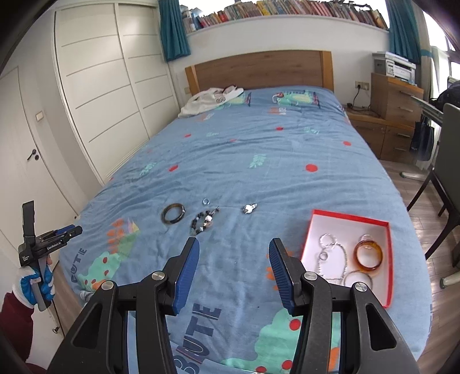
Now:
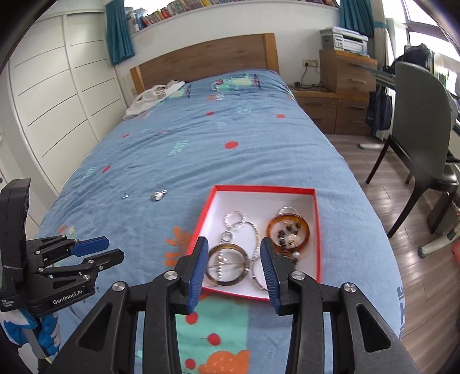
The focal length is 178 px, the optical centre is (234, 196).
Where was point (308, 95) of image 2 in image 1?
[360, 119]
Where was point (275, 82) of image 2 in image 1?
[333, 103]
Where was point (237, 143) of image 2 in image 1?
[316, 167]
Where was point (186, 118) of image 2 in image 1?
[255, 130]
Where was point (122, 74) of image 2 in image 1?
[175, 72]
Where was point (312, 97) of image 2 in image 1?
[363, 121]
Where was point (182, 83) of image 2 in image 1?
[241, 90]
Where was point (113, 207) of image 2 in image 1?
[193, 212]
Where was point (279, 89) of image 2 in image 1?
[337, 111]
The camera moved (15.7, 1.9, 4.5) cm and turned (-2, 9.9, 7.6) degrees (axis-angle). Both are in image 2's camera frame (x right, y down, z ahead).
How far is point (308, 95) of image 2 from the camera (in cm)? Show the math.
Match in image 1: (360, 119)
Lens distortion: too large to triangulate
Depth ≈ 124.8 cm
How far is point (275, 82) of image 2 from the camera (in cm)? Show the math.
Match in image 1: (333, 103)
Lens distortion: too large to triangulate
Depth ≈ 113.4 cm
